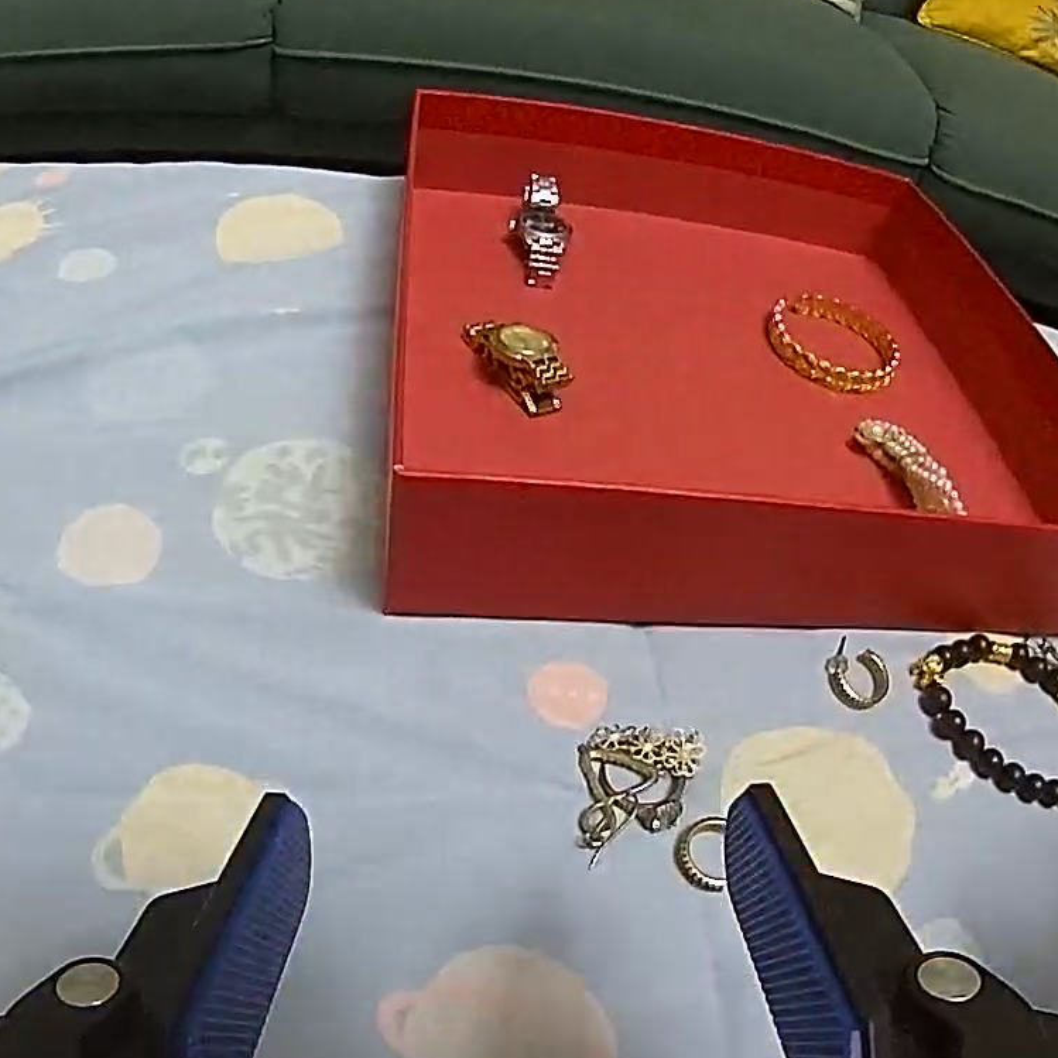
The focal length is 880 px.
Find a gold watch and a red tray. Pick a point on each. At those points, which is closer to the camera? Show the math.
Gold watch: at (520, 355), depth ≈ 26.5 cm
Red tray: at (520, 507), depth ≈ 18.7 cm
Comparison: 18.7 < 26.5
Closer: red tray
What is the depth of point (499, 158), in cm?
34.8
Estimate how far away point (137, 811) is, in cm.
17.2
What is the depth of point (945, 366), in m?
0.342
